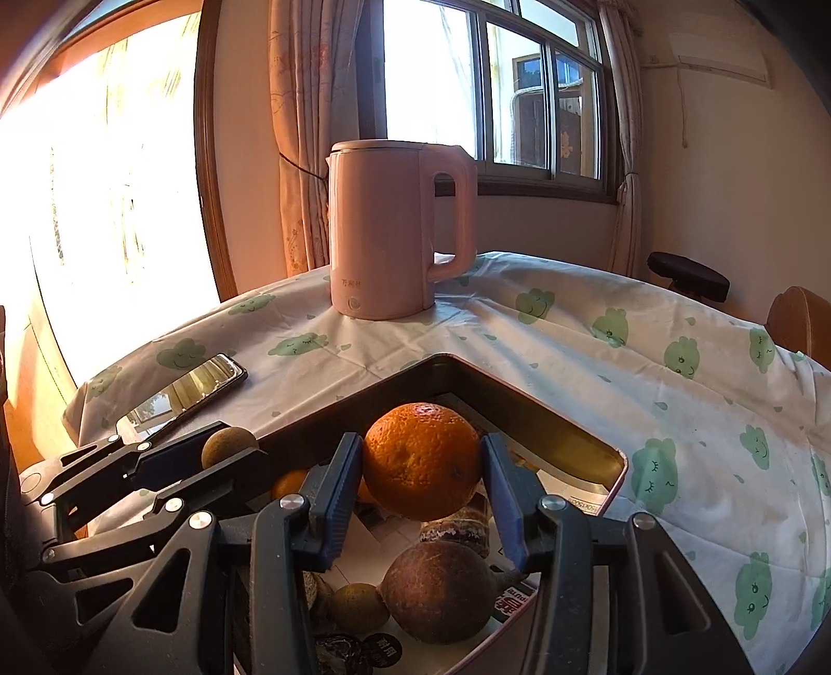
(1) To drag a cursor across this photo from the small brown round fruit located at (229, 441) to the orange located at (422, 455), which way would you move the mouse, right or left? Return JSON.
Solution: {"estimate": "right"}
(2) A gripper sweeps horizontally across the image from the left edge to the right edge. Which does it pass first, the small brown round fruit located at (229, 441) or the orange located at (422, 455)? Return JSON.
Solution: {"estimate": "the small brown round fruit"}
